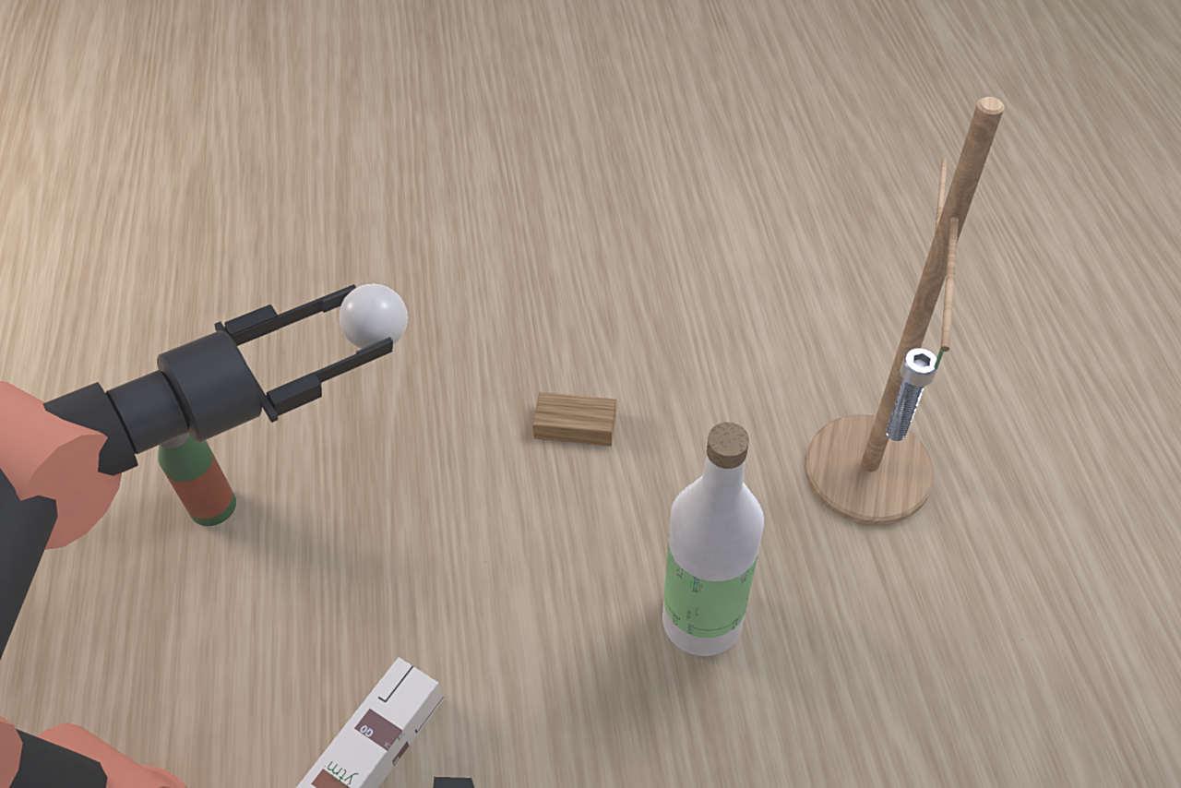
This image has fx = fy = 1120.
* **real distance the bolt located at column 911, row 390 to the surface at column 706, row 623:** 287 mm
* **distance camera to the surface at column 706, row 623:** 982 mm
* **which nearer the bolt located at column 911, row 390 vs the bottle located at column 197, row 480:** the bolt
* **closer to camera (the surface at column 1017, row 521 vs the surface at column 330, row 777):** the surface at column 330, row 777
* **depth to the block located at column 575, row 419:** 1167 mm
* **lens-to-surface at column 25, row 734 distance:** 751 mm
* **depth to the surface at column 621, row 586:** 1082 mm
